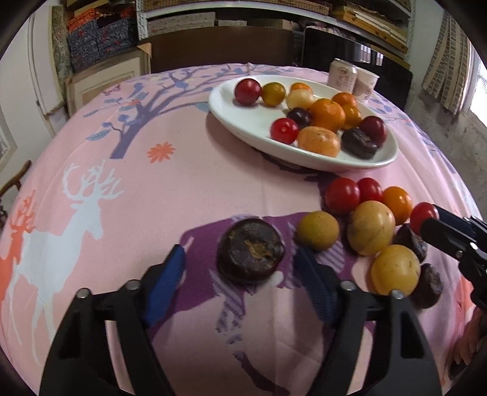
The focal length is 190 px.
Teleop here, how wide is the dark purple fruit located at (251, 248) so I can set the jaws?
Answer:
About 3.6 cm across.
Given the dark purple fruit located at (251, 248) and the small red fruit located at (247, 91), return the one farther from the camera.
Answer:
The small red fruit, I'd say.
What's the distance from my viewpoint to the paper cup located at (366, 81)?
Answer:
Maybe 29.9 cm.
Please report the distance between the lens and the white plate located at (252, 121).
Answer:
Depth: 21.6 cm.
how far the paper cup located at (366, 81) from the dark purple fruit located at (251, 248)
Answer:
roughly 46.5 cm
